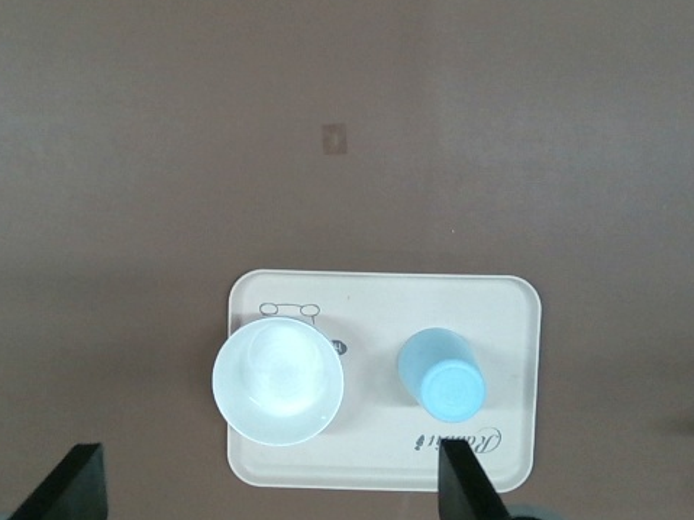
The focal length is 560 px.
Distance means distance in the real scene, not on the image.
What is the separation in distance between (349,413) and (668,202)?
1.238 ft

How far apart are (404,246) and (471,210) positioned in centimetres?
7.4

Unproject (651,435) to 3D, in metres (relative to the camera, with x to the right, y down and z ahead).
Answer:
(0.305, 0.176, 0.589)

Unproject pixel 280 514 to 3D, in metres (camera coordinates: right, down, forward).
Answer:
(-0.069, 0.261, 0.579)

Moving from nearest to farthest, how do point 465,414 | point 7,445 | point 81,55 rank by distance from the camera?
point 465,414, point 81,55, point 7,445

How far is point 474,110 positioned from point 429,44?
78 millimetres

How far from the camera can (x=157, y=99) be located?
1.748 feet

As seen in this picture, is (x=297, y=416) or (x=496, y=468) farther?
(x=496, y=468)

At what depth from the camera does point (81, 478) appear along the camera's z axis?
5.21 inches

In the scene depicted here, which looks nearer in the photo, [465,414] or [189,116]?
[465,414]

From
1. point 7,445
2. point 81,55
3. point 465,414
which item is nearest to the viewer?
point 465,414

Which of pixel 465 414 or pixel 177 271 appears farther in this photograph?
pixel 177 271

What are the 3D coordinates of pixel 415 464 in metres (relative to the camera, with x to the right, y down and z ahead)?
(0.068, 0.206, 0.580)

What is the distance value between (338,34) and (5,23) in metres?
0.328

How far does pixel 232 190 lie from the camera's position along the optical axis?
1.789ft

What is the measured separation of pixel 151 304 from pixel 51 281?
104 mm

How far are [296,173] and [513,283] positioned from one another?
24.0cm

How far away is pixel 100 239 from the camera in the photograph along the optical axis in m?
0.544

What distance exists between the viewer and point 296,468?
1.883 ft

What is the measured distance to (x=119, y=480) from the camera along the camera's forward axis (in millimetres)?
568

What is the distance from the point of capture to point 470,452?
0.141 metres

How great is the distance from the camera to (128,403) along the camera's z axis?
56.1cm

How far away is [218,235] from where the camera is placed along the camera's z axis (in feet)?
1.801
